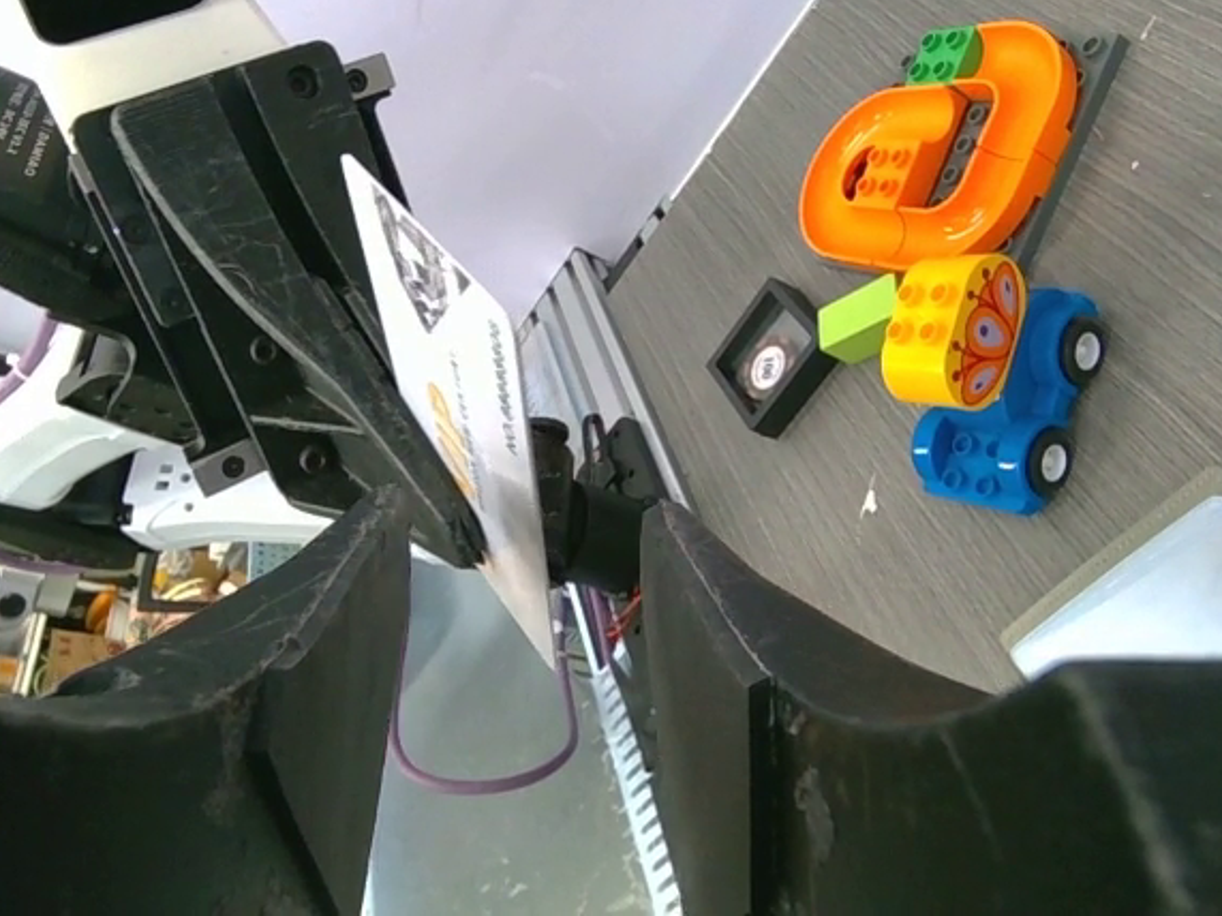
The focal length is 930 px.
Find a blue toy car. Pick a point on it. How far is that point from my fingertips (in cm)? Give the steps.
Where the fingertips would meet: pixel (523, 511), depth: about 14.9 cm
Blue toy car: pixel (994, 454), depth: about 38.7 cm
Ahead = object depth - fingertip depth = 38.7 - 14.9 = 23.8 cm
Right of the fingertips: about 19.3 cm
Down from the fingertips: about 0.4 cm
Distance = sqrt(ahead^2 + right^2 + down^2) = sqrt(23.8^2 + 19.3^2 + 0.4^2) = 30.6 cm
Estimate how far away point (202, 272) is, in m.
0.214
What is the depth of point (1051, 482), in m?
0.375
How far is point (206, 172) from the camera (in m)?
0.200
